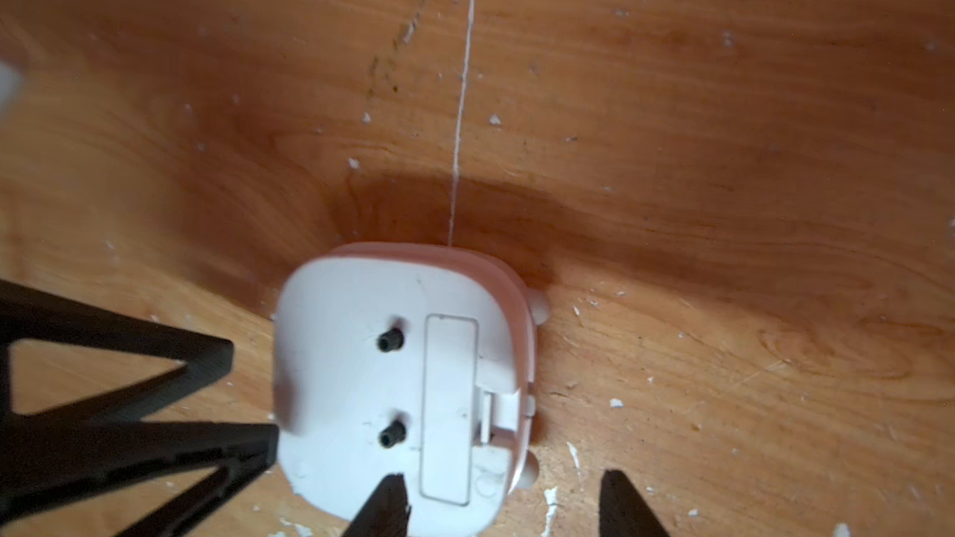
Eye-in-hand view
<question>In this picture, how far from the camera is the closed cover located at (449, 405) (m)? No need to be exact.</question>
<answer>About 0.14 m.</answer>
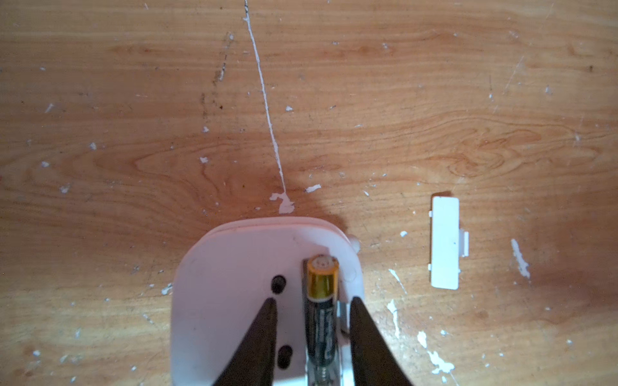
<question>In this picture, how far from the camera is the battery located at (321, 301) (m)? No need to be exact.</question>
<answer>About 0.09 m.</answer>
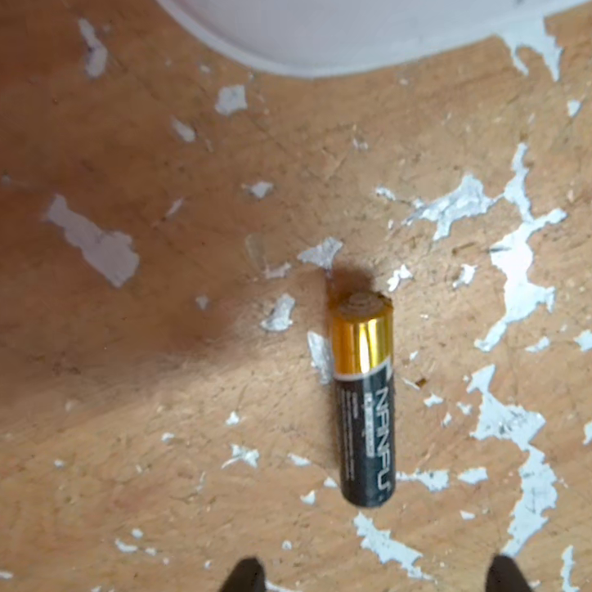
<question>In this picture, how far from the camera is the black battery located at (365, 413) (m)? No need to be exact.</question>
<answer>About 0.12 m.</answer>
